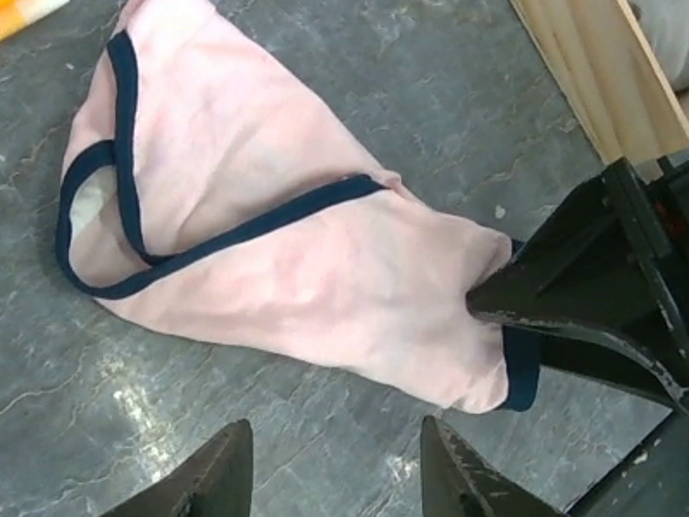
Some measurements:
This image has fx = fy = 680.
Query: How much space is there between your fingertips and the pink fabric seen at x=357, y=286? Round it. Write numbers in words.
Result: eleven centimetres
